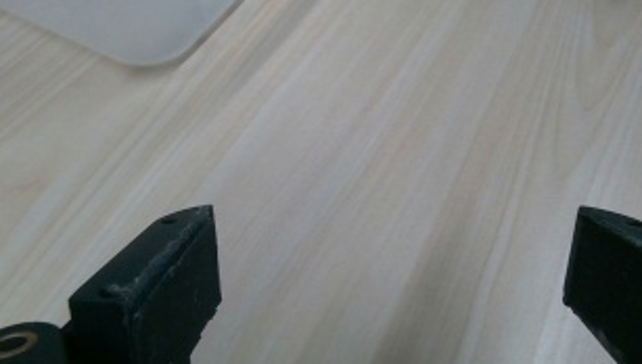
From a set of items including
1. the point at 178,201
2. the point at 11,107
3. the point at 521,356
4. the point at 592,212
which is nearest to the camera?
the point at 592,212

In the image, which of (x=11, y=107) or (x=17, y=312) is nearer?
(x=17, y=312)

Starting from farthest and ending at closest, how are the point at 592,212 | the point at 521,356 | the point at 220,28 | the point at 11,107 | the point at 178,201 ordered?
the point at 220,28
the point at 11,107
the point at 178,201
the point at 521,356
the point at 592,212

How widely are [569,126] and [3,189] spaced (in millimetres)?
220

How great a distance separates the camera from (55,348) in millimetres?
62

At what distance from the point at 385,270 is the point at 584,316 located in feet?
0.24

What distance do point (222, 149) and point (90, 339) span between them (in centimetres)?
11.9

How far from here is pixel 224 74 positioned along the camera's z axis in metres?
0.20

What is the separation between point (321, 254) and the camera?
0.16 metres

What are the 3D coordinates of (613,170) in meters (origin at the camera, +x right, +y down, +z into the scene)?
(0.116, -0.005, 0.172)

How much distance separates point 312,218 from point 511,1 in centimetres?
15.5

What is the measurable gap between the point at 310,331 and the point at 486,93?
0.409ft

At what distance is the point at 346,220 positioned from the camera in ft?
0.53

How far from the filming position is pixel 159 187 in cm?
17.1

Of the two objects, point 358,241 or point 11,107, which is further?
point 11,107

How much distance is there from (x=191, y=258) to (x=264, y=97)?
4.70 inches

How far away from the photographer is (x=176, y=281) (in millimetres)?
78

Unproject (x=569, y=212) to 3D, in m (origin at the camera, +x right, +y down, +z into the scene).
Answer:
(0.093, 0.011, 0.163)

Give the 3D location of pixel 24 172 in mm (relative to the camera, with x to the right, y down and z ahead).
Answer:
(-109, -3, 175)

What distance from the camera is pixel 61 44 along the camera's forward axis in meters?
0.21

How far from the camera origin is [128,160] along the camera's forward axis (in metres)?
0.18

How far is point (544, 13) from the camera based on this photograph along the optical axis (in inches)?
8.64

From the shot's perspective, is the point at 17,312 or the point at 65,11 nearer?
the point at 17,312
